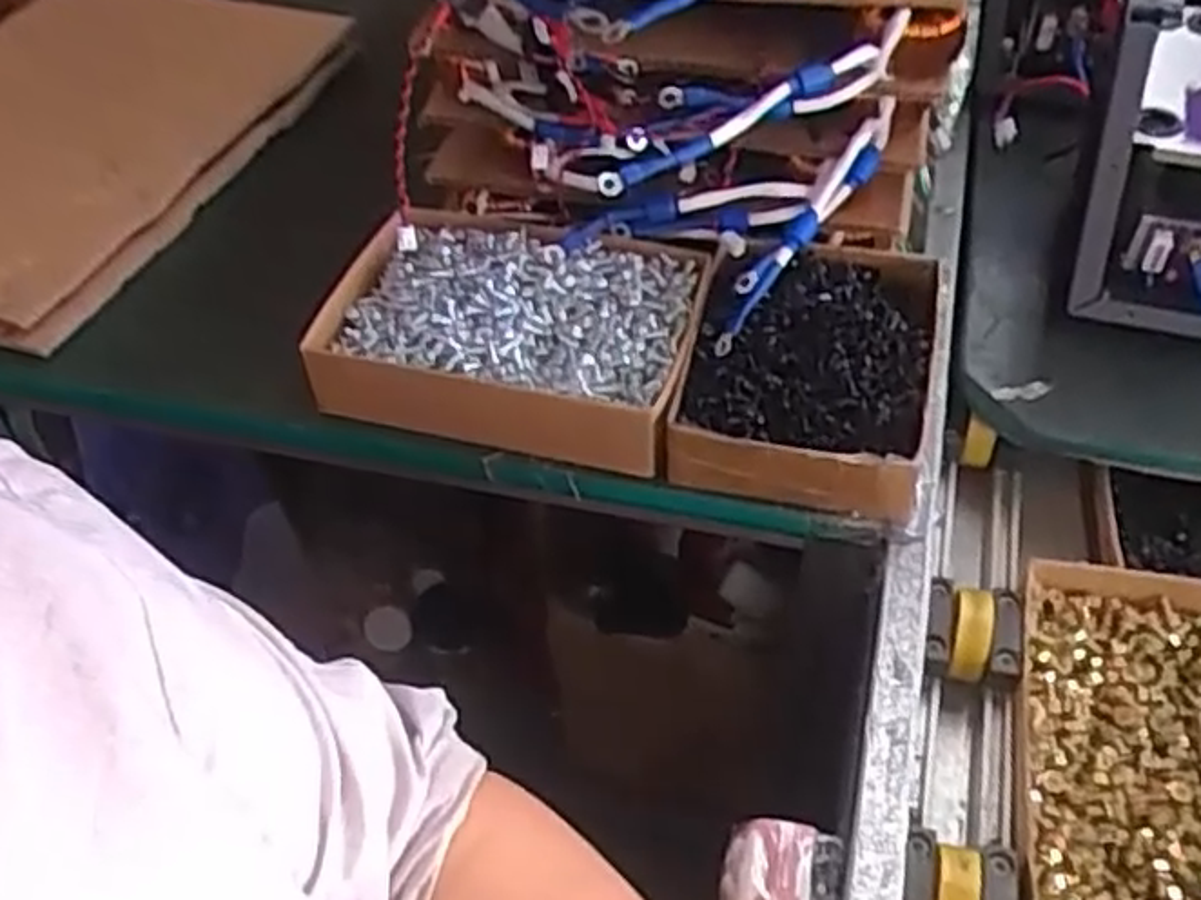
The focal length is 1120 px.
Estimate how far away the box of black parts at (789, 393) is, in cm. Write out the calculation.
Opposite edges: (833, 248), (786, 505)
True size ≈ 14.8 cm
Size in pixels = √((833 − 786)² + (505 − 248)²) = 261 px
Distance = focal length × true size / size in pixels = 1120 × 14.8 / 261 = 63.5 cm
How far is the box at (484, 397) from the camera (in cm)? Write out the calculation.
Opposite edges: (316, 315), (673, 387)
True size ≈ 21.7 cm
Size in pixels = √((673 − 316)² + (387 − 315)²) = 364 px
Distance = focal length × true size / size in pixels = 1120 × 21.7 / 364 = 66.8 cm
